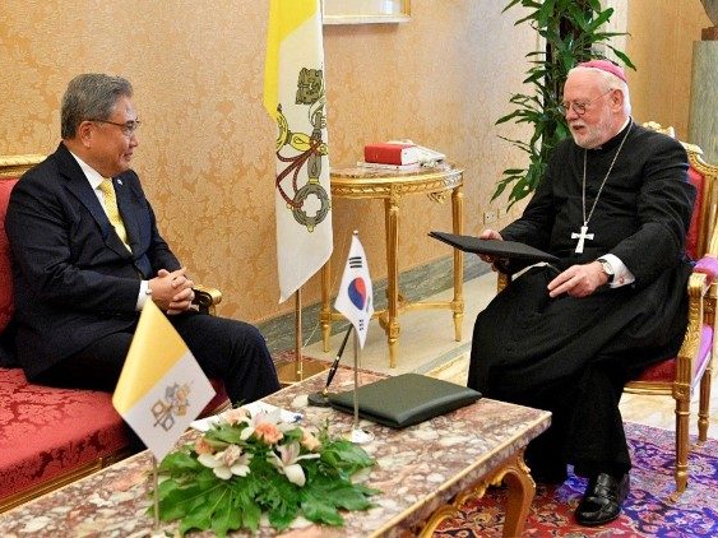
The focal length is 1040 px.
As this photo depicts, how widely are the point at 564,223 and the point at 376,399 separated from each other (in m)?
1.45

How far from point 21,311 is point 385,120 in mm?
2815

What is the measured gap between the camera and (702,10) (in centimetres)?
919

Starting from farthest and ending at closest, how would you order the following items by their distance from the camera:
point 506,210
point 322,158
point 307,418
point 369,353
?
point 506,210, point 369,353, point 322,158, point 307,418

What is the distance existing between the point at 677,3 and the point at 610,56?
2.25 metres

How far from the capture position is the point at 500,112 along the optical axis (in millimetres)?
6812

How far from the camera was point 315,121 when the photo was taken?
168 inches

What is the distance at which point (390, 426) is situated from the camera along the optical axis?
2.71 m

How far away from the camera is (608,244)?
381cm

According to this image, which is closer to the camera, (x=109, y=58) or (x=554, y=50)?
(x=109, y=58)

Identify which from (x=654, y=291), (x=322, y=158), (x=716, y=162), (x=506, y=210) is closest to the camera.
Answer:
(x=654, y=291)

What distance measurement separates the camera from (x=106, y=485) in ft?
7.89

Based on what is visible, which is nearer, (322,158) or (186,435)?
(186,435)

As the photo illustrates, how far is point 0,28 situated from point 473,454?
2.24 metres

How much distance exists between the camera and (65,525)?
7.24 ft

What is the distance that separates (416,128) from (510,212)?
4.70 ft

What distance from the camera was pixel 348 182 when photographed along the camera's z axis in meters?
4.78

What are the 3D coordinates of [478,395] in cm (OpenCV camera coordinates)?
(33, 35, 290)

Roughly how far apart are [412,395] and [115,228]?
1275 mm

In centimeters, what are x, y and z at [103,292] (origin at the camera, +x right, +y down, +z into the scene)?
(-82, 8, 332)

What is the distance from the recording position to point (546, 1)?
18.8ft

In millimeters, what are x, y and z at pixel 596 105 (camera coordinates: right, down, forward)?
(864, -597, 3807)

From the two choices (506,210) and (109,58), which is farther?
(506,210)
